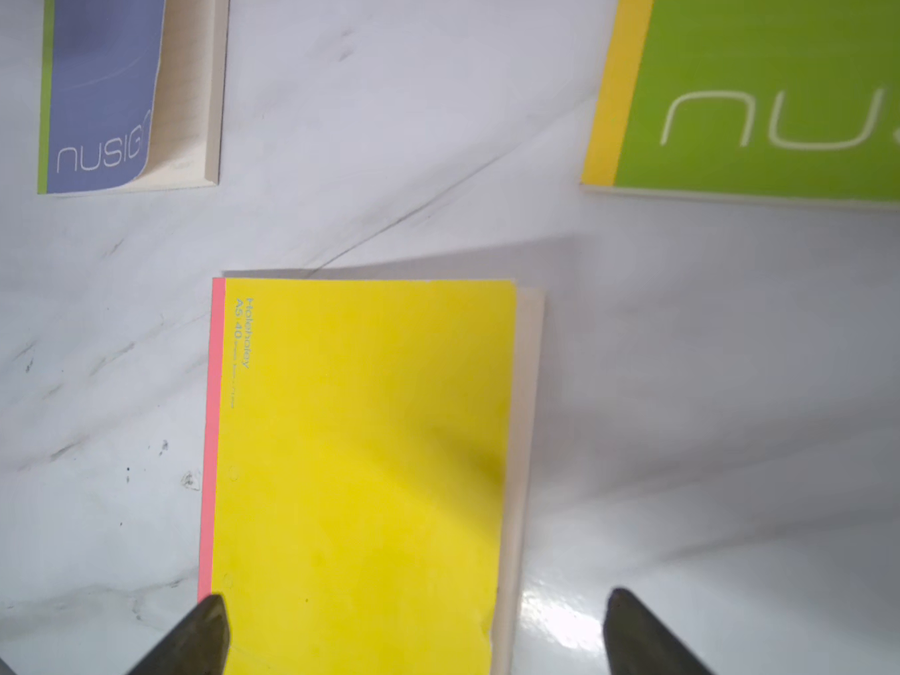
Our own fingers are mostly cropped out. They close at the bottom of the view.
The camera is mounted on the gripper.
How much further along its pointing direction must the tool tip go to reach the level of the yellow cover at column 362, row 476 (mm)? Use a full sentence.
Along the gripper's pointing direction, the yellow cover at column 362, row 476 lies ahead of the fingertips by 70 mm.
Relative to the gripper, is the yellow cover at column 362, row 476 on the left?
Yes.
